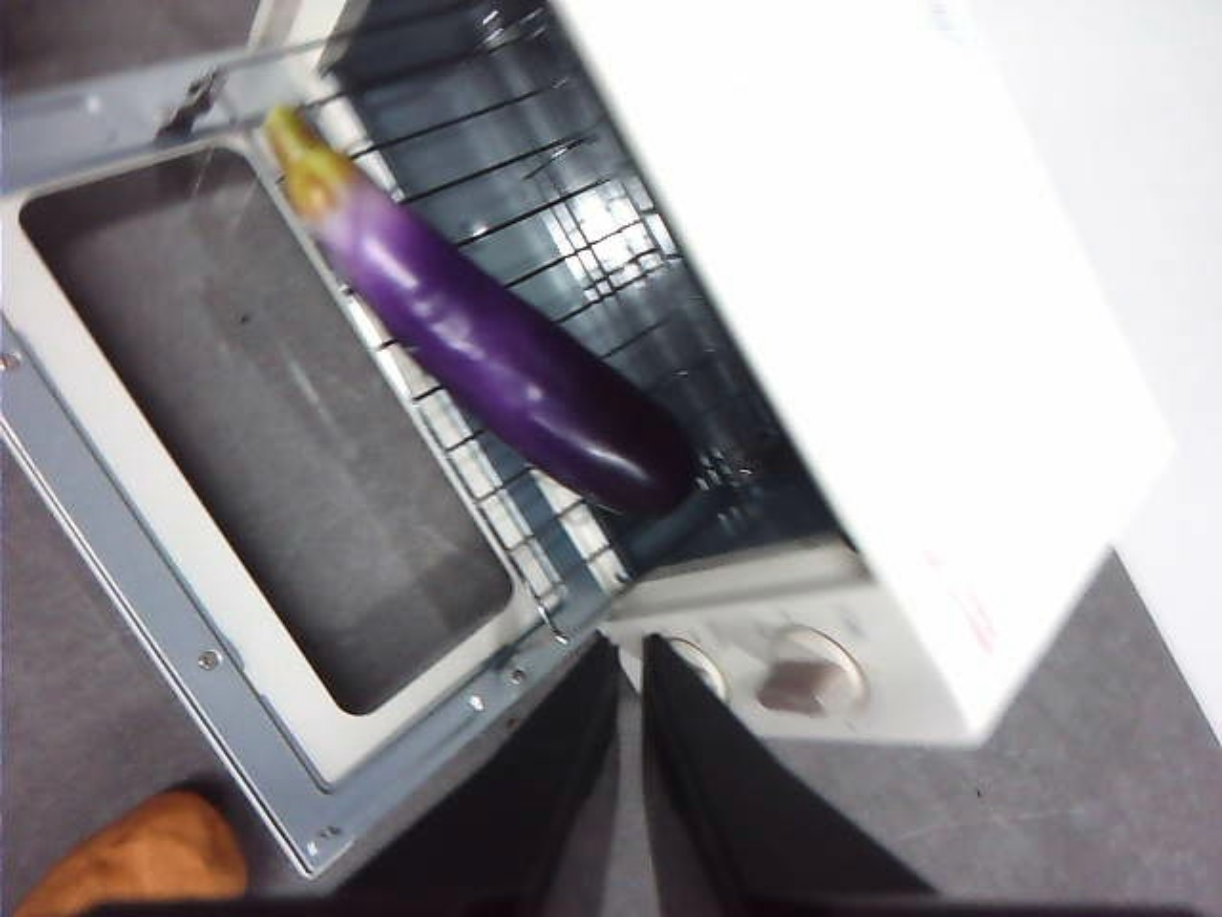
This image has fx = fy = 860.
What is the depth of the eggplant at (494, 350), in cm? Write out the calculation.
Physical span ≈ 18.2 cm
Edge pixels: (284, 176), (678, 503)
Span in the image = √((678 - 284)² + (503 - 176)²) = 512 px
Depth = focal length · physical span / span in the image = 860 · 18.2 / 512 = 30.6 cm
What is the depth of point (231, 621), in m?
0.302
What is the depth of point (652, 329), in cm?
44.5
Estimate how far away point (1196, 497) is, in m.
0.669
